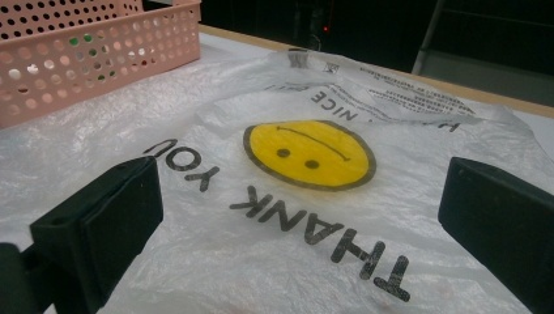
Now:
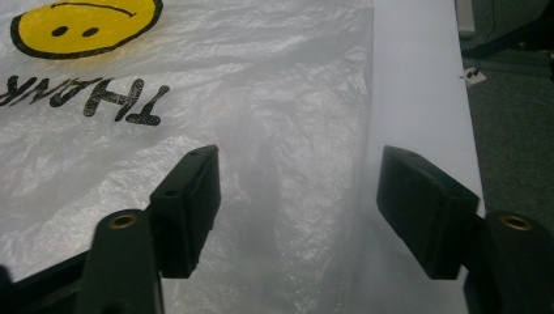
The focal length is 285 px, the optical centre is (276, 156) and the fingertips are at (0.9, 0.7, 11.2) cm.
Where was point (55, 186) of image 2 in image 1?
out of view
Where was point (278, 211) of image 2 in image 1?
out of view
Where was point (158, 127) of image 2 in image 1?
[408, 304]
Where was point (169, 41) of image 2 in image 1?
[390, 202]
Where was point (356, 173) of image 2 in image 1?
out of view
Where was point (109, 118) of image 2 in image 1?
[354, 272]
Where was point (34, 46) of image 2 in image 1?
[264, 161]
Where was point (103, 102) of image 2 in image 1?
[348, 253]
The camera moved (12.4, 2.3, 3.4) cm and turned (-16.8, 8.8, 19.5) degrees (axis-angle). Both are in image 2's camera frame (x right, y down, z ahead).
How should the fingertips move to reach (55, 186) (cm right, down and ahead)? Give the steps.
In image 1: out of view, so can't triangulate
Estimated depth ≈ 13.4 cm
Right of the camera = (x − centre x) × depth / focal length = (55 − 276) × 13.4 / 285 = -10.4 cm
Down from the camera = (y − centre y) × depth / focal length = (186 − 156) × 13.4 / 285 = 1.4 cm
Offset = (right, down, depth) − fingertips = (-10.4, 1.4, 13.4) − (0.9, 0.7, 11.2) = (-11.3, 0.7, 2.2) cm
Would closing now pinch that exact spot? no
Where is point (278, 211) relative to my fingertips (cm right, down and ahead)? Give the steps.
In image 1: out of view, so can't triangulate
Estimated depth ≈ 11.8 cm
Right of the camera = (x − centre x) × depth / focal length = (278 − 276) × 11.8 / 285 = 0.1 cm
Down from the camera = (y − centre y) × depth / focal length = (211 − 156) × 11.8 / 285 = 2.3 cm
Offset = (right, down, depth) − fingertips = (0.1, 2.3, 11.8) − (0.9, 0.7, 11.2) = (-0.8, 1.6, 0.6) cm
Would closing now pinch that exact spot? maybe
